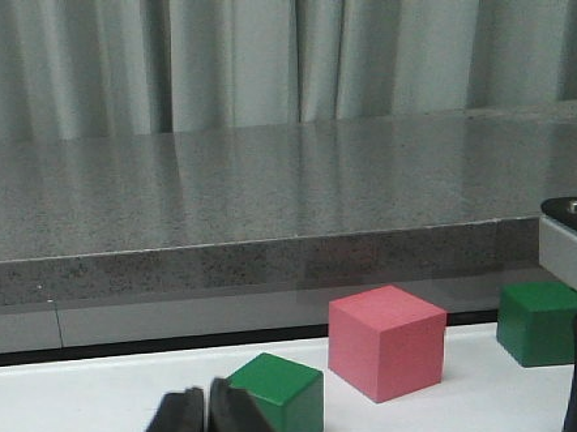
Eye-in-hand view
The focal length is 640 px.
**Question:** How wide is the pink cube @ 384,332 where the fingers would close on it? Reply in plain English.
**Answer:** About 8.2cm across.

